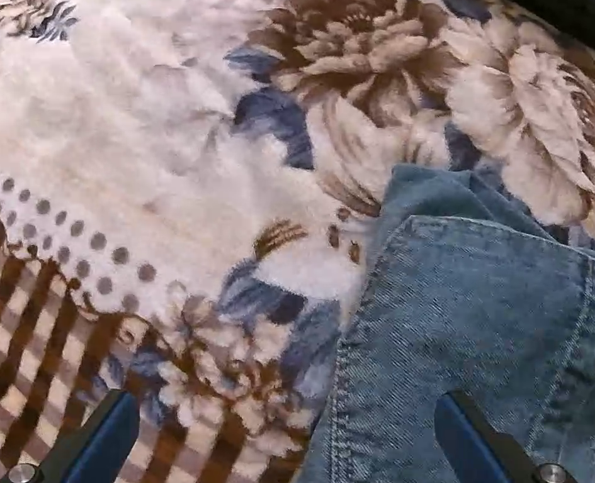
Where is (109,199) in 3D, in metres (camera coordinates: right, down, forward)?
(-0.109, -0.027, 0.208)

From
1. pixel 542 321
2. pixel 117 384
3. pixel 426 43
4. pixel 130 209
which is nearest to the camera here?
pixel 542 321

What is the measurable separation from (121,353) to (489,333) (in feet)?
0.593

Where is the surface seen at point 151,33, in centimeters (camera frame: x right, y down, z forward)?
(-10.7, -15.9, 24.6)

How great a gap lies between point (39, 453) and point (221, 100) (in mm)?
240

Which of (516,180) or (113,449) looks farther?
(516,180)

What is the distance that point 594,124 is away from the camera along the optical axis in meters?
0.224

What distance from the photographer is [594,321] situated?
0.147 meters

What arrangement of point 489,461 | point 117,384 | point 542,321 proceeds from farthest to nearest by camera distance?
point 117,384
point 542,321
point 489,461

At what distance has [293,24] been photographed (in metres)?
0.243

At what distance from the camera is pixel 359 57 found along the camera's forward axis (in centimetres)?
23.3

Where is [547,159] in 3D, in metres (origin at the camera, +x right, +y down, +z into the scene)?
(0.164, -0.059, 0.214)

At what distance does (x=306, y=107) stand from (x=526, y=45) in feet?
0.645

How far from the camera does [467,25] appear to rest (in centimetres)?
24.6

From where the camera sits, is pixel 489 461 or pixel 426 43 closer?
pixel 489 461

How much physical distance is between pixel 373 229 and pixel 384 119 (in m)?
0.071

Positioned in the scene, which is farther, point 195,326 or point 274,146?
point 274,146

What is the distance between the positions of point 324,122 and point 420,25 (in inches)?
4.77

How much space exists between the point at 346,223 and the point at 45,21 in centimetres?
33.7

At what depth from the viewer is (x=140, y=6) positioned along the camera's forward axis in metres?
0.257

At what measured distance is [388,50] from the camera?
0.235 meters

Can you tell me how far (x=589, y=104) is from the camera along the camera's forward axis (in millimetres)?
230

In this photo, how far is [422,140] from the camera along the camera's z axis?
21.6 centimetres
